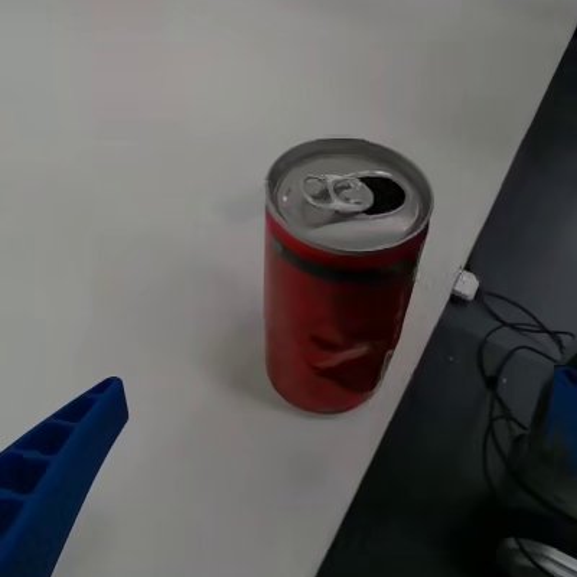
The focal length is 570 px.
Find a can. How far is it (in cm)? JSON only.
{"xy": [345, 244], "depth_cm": 16.3}
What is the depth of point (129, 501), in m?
0.201
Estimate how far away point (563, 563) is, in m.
0.707
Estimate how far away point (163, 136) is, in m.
0.350
